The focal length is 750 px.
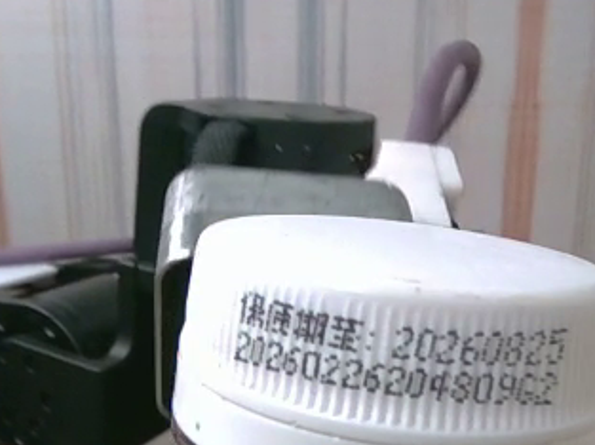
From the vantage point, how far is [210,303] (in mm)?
76

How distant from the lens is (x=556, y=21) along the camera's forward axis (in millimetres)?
756

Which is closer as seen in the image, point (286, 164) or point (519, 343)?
point (519, 343)

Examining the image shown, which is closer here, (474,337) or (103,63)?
(474,337)

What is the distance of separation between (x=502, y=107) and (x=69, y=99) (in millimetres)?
420

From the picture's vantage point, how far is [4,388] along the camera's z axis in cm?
25.9

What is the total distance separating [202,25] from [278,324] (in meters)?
0.66

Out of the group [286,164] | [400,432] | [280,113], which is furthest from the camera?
[280,113]

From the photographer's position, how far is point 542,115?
77.3cm

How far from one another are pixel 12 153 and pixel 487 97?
0.46m

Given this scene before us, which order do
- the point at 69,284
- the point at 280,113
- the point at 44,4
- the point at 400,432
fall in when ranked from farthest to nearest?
the point at 44,4
the point at 69,284
the point at 280,113
the point at 400,432

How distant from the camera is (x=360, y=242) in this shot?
0.08 m

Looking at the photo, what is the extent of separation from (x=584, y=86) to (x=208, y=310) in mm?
779

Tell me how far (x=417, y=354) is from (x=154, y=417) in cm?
20.1

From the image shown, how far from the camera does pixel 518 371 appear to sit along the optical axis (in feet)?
0.22

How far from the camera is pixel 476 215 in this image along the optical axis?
2.560 ft

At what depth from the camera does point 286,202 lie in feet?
0.44

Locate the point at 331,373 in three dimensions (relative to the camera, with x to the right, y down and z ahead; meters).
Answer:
(0.003, 0.014, 0.067)

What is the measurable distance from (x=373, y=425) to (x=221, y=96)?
0.66m

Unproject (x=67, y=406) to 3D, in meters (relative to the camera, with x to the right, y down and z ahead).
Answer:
(-0.074, 0.059, 0.243)

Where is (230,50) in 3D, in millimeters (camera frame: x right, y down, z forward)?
(-60, -157, 705)

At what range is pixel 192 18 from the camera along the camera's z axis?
0.69 m
